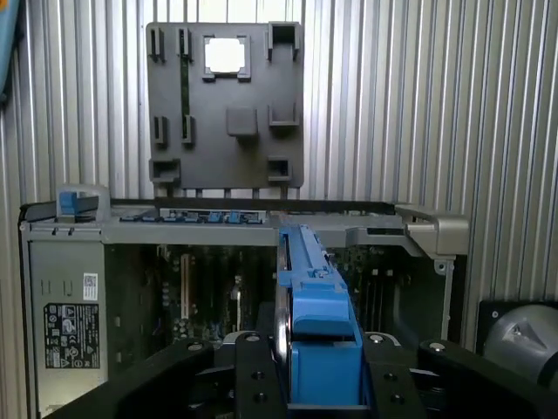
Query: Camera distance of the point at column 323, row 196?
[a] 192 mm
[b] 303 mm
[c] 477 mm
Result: c
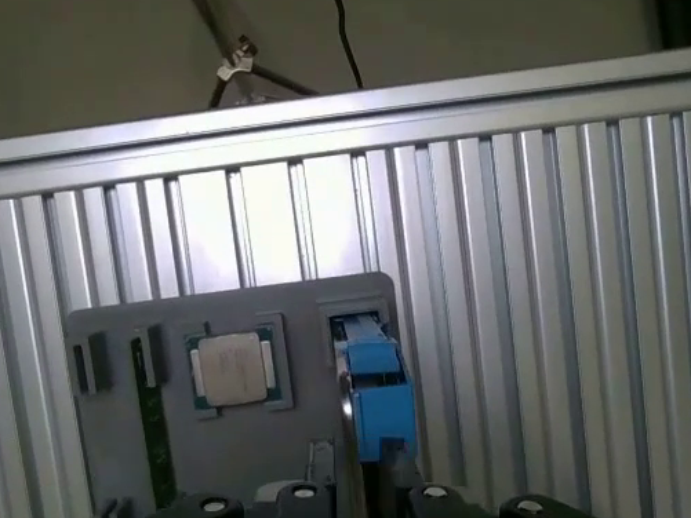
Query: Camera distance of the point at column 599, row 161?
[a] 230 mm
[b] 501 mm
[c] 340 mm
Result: c
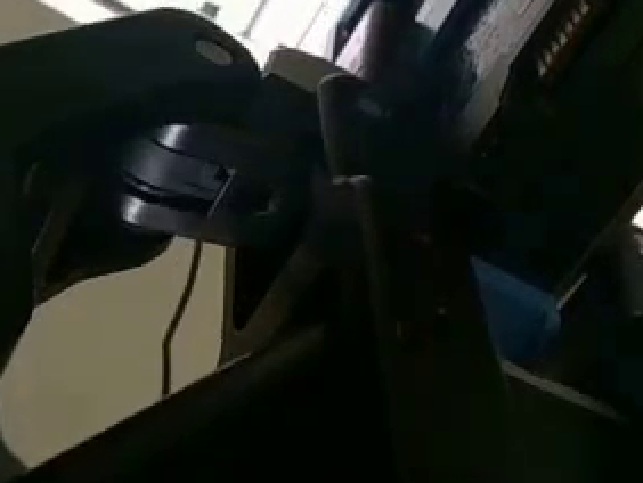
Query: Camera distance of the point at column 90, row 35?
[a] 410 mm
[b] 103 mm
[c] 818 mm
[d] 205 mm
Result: b
